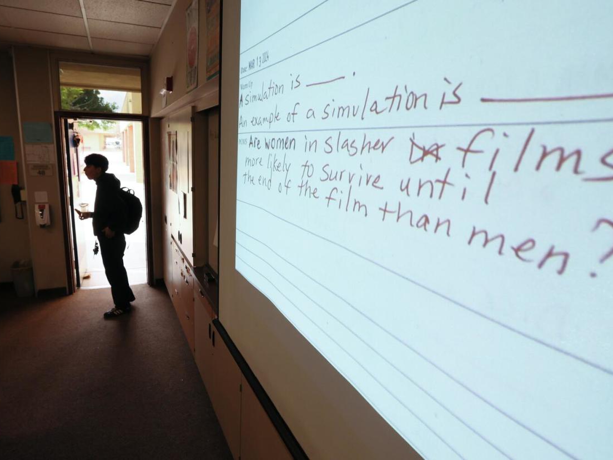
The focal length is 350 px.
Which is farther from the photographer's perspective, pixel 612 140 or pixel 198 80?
pixel 198 80

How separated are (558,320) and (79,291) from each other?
4819mm

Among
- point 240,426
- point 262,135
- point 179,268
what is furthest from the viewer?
point 179,268

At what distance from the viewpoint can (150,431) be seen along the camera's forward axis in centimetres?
214

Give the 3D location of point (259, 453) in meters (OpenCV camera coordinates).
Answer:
(-0.18, 0.83, 1.31)

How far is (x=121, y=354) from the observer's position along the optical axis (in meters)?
2.92

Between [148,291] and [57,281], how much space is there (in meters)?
0.97

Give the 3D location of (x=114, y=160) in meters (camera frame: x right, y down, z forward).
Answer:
(-7.54, -2.72, 13.99)

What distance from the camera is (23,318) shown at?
348 cm

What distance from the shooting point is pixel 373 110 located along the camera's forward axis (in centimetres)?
61

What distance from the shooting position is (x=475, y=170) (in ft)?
1.47

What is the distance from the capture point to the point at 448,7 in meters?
0.47

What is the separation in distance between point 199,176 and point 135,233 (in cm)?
523

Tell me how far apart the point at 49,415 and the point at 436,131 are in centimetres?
282

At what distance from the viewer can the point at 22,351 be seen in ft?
9.56

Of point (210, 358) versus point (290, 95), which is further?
point (210, 358)

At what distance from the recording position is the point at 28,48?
11.8ft

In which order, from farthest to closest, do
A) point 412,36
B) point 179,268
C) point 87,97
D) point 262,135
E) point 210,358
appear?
point 87,97
point 179,268
point 210,358
point 262,135
point 412,36

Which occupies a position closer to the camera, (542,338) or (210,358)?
(542,338)

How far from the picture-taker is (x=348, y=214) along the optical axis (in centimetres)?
68

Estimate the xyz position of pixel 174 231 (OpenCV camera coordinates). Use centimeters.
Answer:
(-124, 2, 334)

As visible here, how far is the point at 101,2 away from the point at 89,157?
1.26 m

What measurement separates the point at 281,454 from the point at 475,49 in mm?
1156
